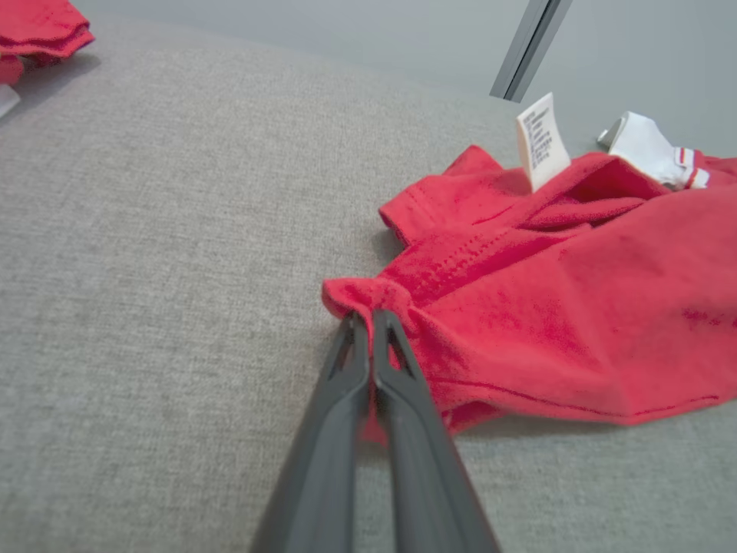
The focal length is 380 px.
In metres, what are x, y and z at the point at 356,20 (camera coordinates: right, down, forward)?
(-0.018, -0.370, 0.531)

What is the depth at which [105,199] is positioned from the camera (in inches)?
5.74

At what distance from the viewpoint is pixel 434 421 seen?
6.8 cm

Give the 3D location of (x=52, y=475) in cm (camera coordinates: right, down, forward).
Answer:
(-7.8, 4.9, 9.2)

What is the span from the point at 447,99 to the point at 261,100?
6.06 inches

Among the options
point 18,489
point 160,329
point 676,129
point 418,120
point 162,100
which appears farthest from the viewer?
point 676,129

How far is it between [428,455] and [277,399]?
0.211 ft

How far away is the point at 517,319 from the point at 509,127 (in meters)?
0.21

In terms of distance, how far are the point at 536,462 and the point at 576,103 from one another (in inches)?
27.93

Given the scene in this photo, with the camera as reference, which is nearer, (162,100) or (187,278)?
(187,278)

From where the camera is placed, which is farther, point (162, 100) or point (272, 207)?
point (162, 100)

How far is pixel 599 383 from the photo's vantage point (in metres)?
0.12

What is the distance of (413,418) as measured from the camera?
6.9cm

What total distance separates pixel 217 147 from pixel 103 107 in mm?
63

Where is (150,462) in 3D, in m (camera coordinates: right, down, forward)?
(-0.056, 0.048, 0.099)

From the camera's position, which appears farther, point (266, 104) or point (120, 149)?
point (266, 104)

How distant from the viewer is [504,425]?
0.411 ft

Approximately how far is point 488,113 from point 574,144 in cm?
7.2

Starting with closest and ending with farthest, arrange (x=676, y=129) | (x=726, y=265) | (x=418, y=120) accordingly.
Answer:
1. (x=726, y=265)
2. (x=418, y=120)
3. (x=676, y=129)

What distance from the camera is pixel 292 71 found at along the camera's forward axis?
0.27m

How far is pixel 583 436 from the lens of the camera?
0.13 metres

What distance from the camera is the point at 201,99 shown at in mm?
209

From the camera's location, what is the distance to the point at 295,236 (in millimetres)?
154
